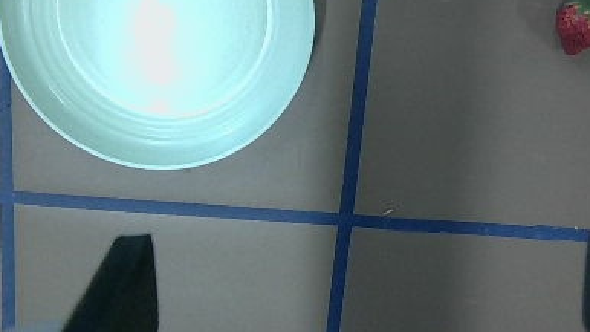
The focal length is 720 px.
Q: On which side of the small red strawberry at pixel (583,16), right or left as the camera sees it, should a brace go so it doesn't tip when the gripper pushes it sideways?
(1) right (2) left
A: (1)
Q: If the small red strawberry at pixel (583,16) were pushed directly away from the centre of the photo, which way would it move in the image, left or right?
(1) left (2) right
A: (2)
